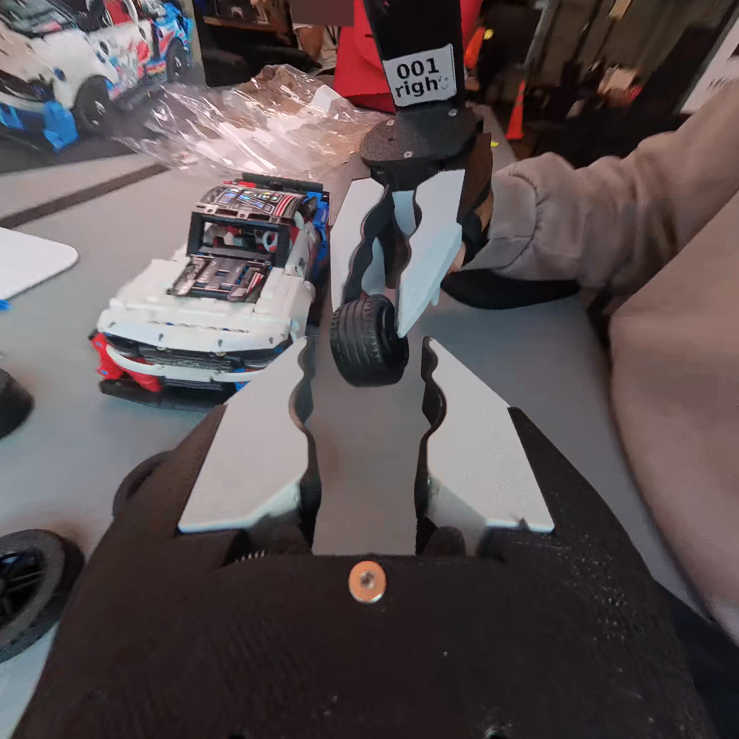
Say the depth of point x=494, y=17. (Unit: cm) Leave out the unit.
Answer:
390.1
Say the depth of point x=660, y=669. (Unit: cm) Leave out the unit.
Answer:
4.5
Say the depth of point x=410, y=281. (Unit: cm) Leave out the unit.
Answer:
14.9
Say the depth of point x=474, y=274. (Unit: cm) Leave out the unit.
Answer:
32.8
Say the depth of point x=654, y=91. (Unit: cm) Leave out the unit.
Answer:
104.8
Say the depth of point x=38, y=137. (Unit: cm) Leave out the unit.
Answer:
39.1
